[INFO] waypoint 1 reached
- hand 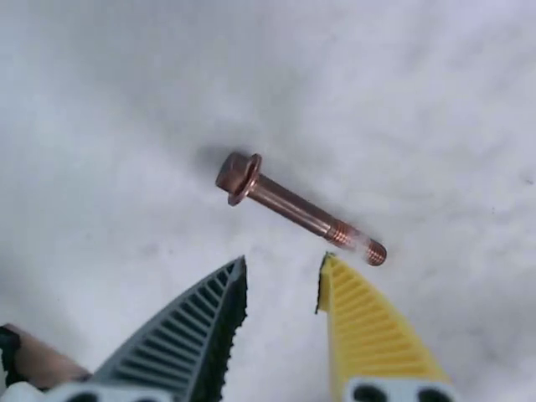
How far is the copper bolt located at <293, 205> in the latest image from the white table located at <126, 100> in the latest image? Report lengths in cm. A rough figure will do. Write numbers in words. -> Seven centimetres.
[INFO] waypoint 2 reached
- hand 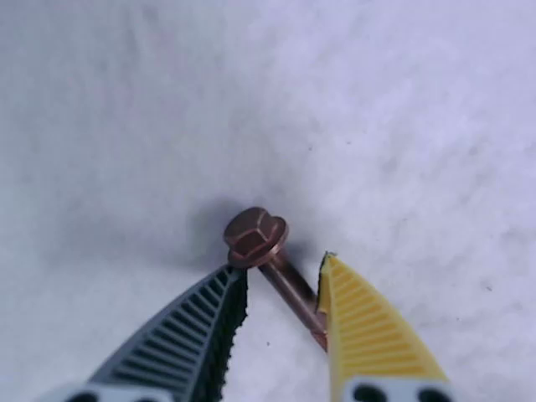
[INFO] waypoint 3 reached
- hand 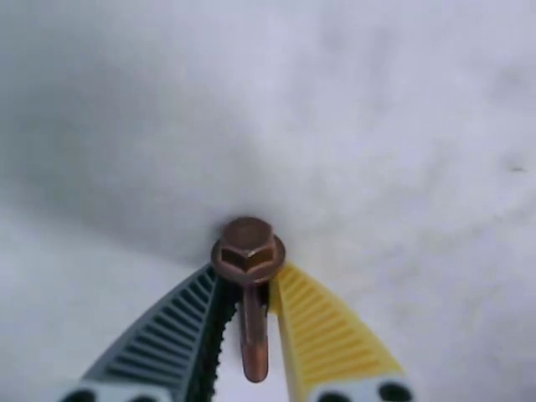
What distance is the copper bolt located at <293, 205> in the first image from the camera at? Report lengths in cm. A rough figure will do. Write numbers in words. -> Fifteen centimetres.
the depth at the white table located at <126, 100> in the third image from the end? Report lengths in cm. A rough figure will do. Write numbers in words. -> Fourteen centimetres.
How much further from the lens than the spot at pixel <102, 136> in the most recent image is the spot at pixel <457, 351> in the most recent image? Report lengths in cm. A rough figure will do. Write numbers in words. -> Five centimetres.
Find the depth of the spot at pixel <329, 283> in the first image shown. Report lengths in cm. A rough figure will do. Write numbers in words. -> Twelve centimetres.
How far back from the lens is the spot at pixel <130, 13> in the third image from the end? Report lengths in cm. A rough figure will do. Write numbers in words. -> Thirteen centimetres.
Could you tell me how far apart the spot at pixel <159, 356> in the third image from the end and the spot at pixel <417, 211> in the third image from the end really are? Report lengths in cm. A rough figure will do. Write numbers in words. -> Eleven centimetres.
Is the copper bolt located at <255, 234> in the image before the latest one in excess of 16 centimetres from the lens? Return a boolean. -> False
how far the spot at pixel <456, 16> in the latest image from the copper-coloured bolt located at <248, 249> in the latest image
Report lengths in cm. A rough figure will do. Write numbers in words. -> Eight centimetres.
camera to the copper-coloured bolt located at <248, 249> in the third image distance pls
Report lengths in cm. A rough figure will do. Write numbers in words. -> Eleven centimetres.
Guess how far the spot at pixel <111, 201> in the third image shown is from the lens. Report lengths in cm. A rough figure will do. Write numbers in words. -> Twelve centimetres.
